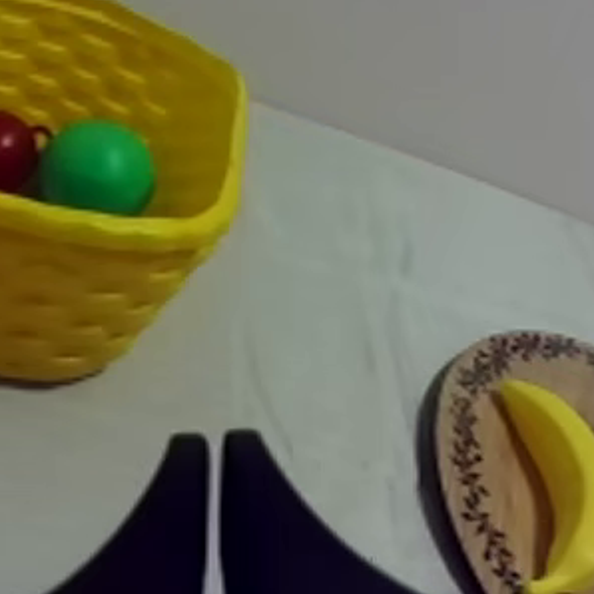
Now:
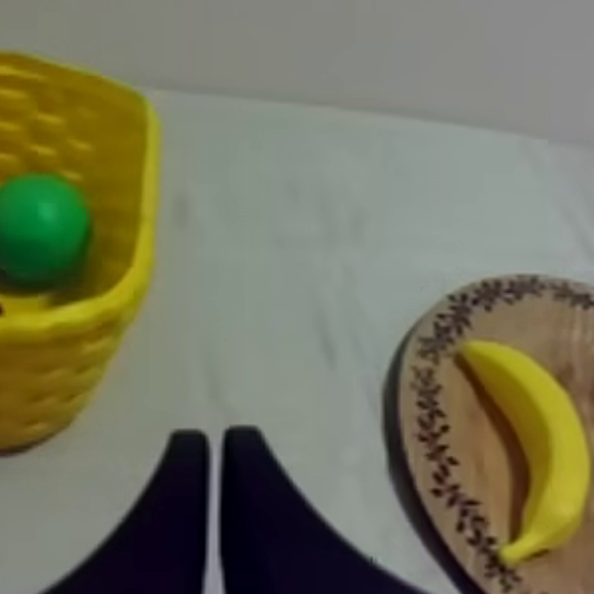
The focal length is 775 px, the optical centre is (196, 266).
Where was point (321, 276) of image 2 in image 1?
[367, 294]
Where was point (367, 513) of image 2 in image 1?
[393, 527]
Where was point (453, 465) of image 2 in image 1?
[483, 494]
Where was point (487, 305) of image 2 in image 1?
[525, 355]
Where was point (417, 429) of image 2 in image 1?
[452, 452]
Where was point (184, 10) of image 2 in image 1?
[267, 21]
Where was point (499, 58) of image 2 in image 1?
[558, 133]
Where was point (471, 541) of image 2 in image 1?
[496, 571]
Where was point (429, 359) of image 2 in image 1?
[468, 391]
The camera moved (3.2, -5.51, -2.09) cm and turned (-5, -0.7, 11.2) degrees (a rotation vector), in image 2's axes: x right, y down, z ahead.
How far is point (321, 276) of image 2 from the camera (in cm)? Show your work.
In image 1: (367, 294)
Lens distortion: small
Without the rotation = (367, 294) rotated by (5, 0.7, -11.2) degrees = (373, 192)
Shift in y = 192 - 276 = -84 px
Pixels from centre = 192 - 266 = -74 px
Depth = (focal length · move down - pixels from centre · move ahead) / shift = (775 · (-5.51) - (-74) · (-2.09)) / (-84) = (-4270.25 - 154.66) / (-84) = -4424.91 / (-84) = 52.7 cm
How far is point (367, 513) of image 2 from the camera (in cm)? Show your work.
In image 1: (393, 527)
Lens distortion: too large to triangulate
Depth ≈ 38.7 cm
